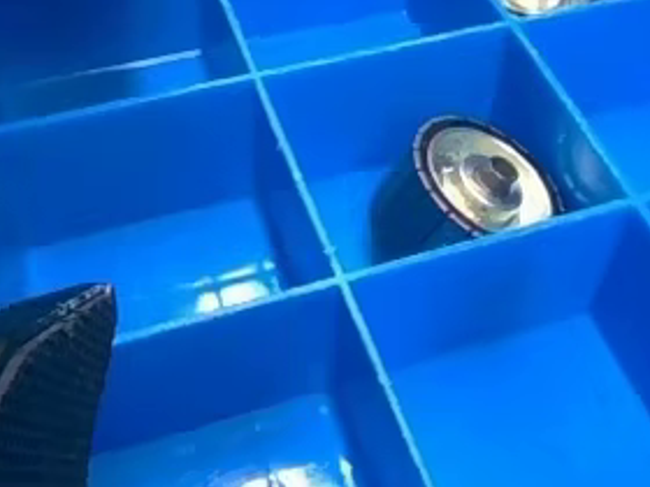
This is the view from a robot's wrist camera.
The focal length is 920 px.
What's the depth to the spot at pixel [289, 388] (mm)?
173 mm
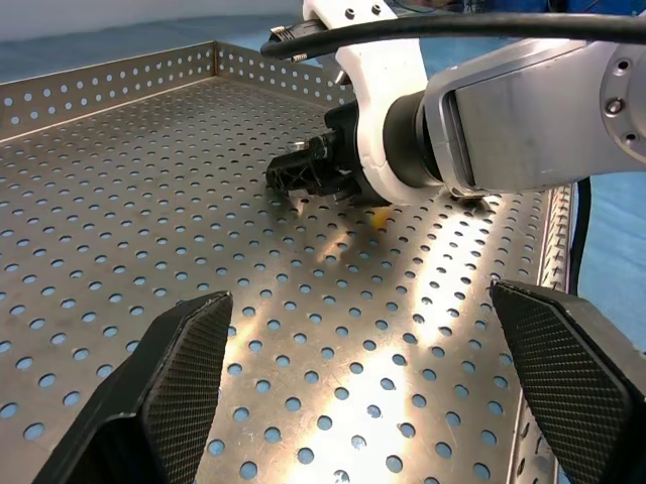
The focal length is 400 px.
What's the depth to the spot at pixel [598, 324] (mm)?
74 mm
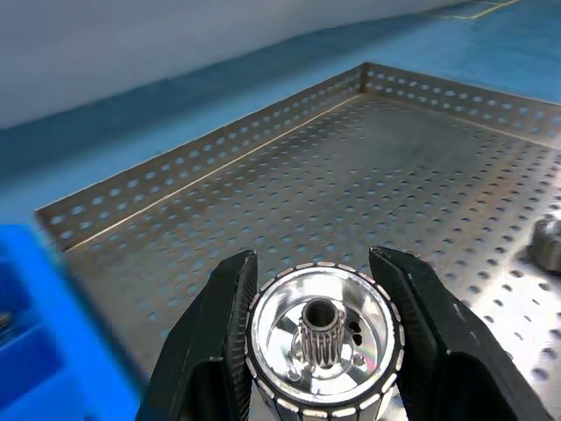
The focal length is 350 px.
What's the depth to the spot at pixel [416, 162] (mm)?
370 mm
